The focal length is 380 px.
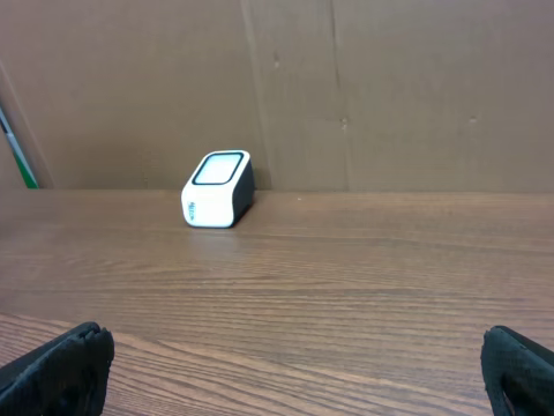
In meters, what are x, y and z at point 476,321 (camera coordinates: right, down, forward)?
(0.184, 0.105, 0.332)

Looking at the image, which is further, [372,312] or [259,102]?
[259,102]

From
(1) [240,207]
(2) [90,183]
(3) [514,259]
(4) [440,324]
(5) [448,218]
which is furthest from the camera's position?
(2) [90,183]

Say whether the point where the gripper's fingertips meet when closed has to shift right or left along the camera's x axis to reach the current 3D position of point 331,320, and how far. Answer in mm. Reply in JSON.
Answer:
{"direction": "right", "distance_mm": 48}

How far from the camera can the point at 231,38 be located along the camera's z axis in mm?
617

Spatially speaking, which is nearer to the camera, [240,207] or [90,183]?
[240,207]

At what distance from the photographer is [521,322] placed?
32.0cm

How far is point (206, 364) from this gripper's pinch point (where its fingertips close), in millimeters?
282

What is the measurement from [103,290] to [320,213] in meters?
0.319

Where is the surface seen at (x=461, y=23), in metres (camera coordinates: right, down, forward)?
(0.245, -0.245, 0.477)

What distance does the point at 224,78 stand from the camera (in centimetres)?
65.2

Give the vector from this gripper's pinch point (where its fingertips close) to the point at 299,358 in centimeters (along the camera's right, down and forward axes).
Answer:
(1.4, 10.0, 23.8)

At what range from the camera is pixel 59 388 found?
7.9cm

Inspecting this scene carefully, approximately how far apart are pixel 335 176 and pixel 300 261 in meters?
0.226

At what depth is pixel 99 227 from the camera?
2.220ft

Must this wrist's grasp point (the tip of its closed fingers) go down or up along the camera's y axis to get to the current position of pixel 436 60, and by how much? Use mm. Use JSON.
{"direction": "up", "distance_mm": 241}

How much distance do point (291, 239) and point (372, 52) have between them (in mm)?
297

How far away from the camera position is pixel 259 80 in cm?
62.8

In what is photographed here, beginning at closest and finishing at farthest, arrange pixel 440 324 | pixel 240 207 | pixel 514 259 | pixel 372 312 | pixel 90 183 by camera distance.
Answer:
1. pixel 440 324
2. pixel 372 312
3. pixel 514 259
4. pixel 240 207
5. pixel 90 183

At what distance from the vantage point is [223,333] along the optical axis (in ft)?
1.246

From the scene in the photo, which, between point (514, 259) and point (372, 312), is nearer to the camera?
point (372, 312)

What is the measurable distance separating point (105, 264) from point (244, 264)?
8.24 inches

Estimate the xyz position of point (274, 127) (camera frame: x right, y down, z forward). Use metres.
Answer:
(-0.003, -0.140, 0.655)

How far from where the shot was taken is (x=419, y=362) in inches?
12.00

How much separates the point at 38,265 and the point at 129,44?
1.357 feet

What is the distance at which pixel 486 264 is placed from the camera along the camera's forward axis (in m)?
0.402

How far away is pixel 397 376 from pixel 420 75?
41.4 centimetres
